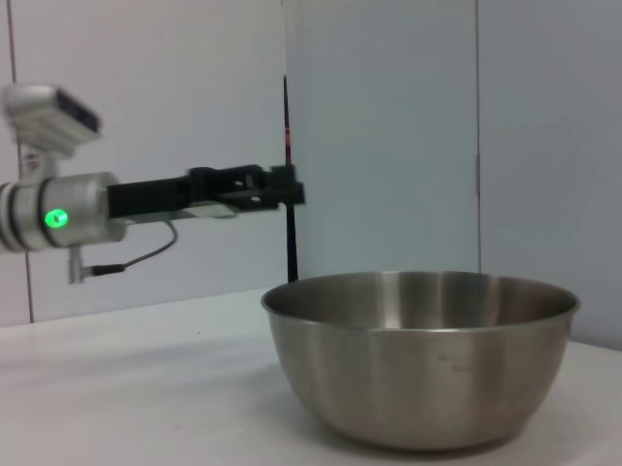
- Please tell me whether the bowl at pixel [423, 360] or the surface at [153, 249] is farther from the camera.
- The surface at [153, 249].
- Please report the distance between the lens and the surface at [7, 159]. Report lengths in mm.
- 754mm.
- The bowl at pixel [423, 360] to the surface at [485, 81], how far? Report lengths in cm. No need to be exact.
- 44cm.
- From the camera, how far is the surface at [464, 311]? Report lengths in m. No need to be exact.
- 0.49m.
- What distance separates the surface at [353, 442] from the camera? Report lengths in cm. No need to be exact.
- 40cm.
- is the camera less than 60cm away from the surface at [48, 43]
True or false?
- False.
